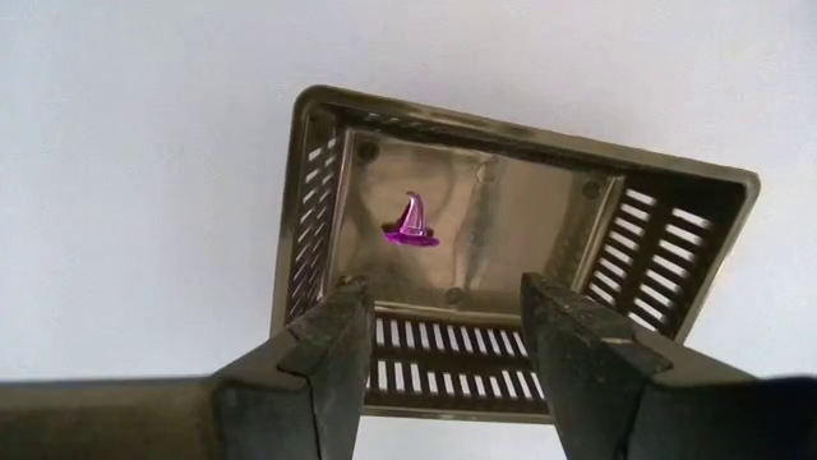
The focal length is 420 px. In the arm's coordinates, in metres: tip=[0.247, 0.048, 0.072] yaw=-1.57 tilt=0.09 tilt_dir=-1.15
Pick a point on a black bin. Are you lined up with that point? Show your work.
Black bin: pixel (511, 244)
Where the gripper would land: (418, 222)
Error right in the picture ≈ 0.043 m
Error up in the picture ≈ -0.013 m
Picture right, in the arm's axes = (cos(yaw), sin(yaw)) = (cos(-1.57), sin(-1.57)) = (0.001, -1.000)
Picture up, in the arm's axes = (-sin(yaw), cos(yaw)) = (1.000, 0.001)
Move = error right × picture right + error up × picture up = 0.043 × (0.001, -1.000) + (-0.013) × (1.000, 0.001) = (-0.013, -0.043) m
Target = tip + move = (0.247, 0.048) + (-0.013, -0.043) = (0.234, 0.005) m
Length of the move = √((-0.013)² + (-0.043)²) = 0.045 m
Lined up (within 0.02 m)? 0.045 ≥ 0.02, so no
